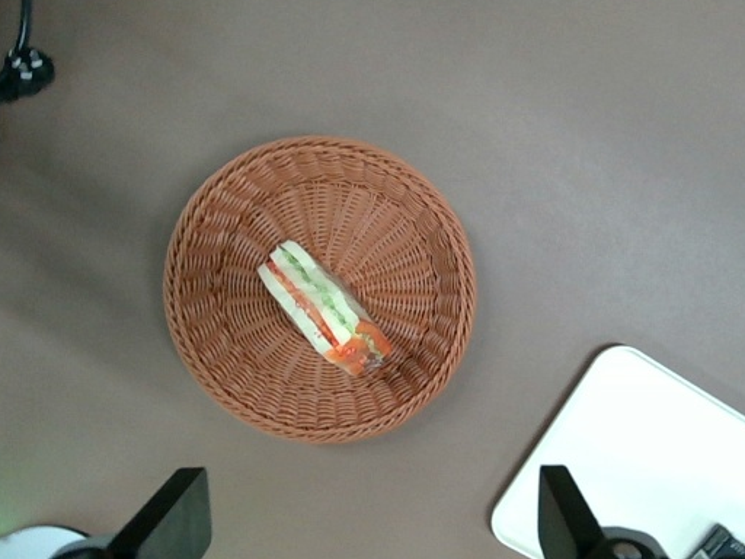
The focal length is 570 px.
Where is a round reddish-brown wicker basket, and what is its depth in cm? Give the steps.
Position in the image: (416, 216)
Edge pixels: (163, 289), (475, 289)
Size in pixels = 475 − 163 = 312 px
True size ≈ 29.1 cm
Distance from the camera = focal length × true size ÷ size in pixels = 570 × 29.1 ÷ 312 = 53.2 cm
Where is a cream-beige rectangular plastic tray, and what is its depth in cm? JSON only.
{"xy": [656, 462], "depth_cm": 63.5}
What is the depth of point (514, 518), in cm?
63.6
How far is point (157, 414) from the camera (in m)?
0.596
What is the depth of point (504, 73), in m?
0.561
